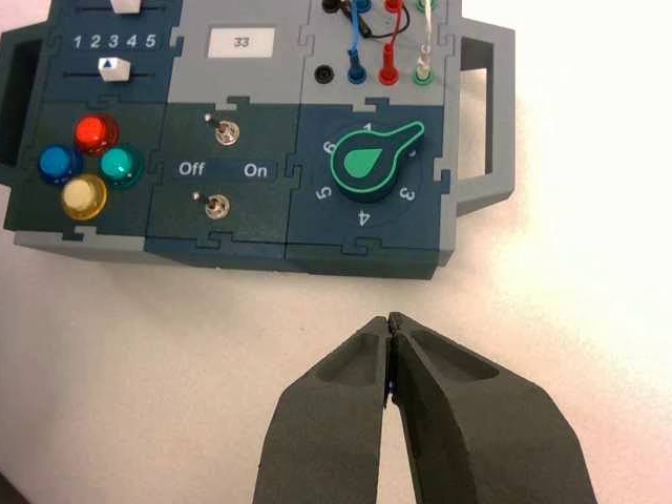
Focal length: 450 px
Camera distance of the spot at column 62, row 306, in m? A rough figure will do.
Answer: About 0.41 m.
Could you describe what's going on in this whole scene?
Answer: A dark gripper points toward a modular control panel lying on a pale surface. The panel is made of interlocking grey and dark blue-green sections with sliders, coloured domed buttons, toggle switches, a rotary knob, a small display and some plugged-in cables. A grey handle sticks out from its right side, and the surface in front of it is clear.
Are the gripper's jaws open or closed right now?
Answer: They look closed.
hey which is further back, the spot at column 318, row 469 or the spot at column 91, row 184
Answer: The spot at column 91, row 184 is deeper.
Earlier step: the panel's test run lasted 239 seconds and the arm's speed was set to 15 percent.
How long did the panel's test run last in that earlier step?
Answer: The test run lasted 239 seconds.
Give the depth of the spot at column 111, row 284 relative to the camera. Use m. A rough figure will do.
Answer: 0.41 m, roughly.
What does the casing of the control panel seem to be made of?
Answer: It seems to be made of hard plastic.
Tell me the distance from the viewpoint to the display at column 240, row 43. Use m. A rough figure will do.
Answer: Approximately 0.33 m.
